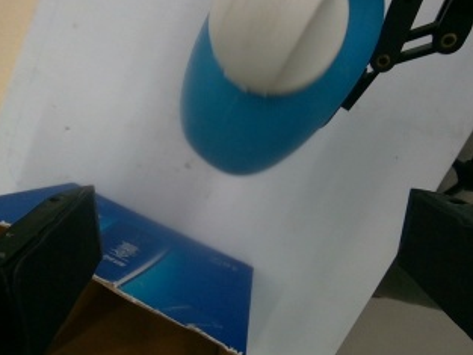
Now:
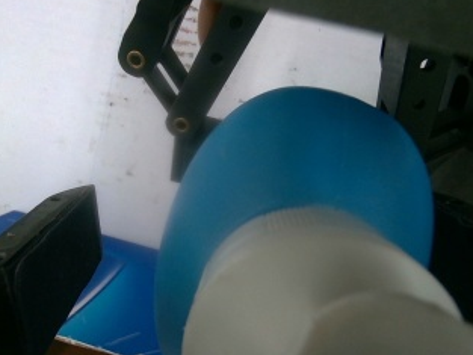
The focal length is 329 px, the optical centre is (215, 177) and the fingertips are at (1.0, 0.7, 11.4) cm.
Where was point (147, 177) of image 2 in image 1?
[203, 172]
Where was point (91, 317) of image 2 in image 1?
[148, 283]
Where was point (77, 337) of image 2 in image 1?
[138, 297]
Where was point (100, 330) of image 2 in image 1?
[156, 295]
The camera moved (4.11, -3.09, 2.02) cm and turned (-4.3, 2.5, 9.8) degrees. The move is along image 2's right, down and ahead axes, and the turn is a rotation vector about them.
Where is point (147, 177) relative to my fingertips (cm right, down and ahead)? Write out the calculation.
Match in image 1: (203, 172)
Lens distortion: small
With the camera's turn undone = (203, 172) rotated by (4.3, -2.5, -9.8) degrees = (186, 151)
Shift in x = 186 - 147 = 39 px
Pixels from centre = 186 - 215 = -29 px
Depth = (focal length × move right - pixels from centre × move ahead) / shift = (329 × 4.11 - (-29) × 2.02) / 39 = (1352.19 - (-58.58)) / 39 = 1410.77 / 39 = 36.2 cm
Right of the camera = (x - centre x) × depth / focal length = (147 - 215) × 36.2 / 329 = -7.5 cm
Down from the camera = (y - centre y) × depth / focal length = (177 - 177) × 36.2 / 329 = 0.0 cm
From the fingertips = (right, down, depth) - fingertips = (-7.5, 0.0, 36.2) - (1.0, 0.7, 11.4) = (-8.5, -0.7, 24.8) cm
Between the fingers? no
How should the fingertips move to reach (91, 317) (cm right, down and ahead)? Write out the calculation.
Match in image 1: (148, 283)
Lens distortion: small
With the camera's turn undone = (148, 283) rotated by (4.3, -2.5, -9.8) degrees = (151, 268)
Shift in x = 151 - 91 = 60 px
Pixels from centre = 151 - 215 = -64 px
Depth = (focal length × move right - pixels from centre × move ahead) / shift = (329 × 4.11 - (-64) × 2.02) / 60 = (1352.19 - (-129.28)) / 60 = 1481.47 / 60 = 24.7 cm
Right of the camera ≈ -9.4 cm
Down from the camera ≈ 10.7 cm
From the fingertips = (right, down, depth) - fingertips = (-9.4, 10.7, 24.7) - (1.0, 0.7, 11.4) = (-10.4, 10.0, 13.3) cm
Between the fingers? no
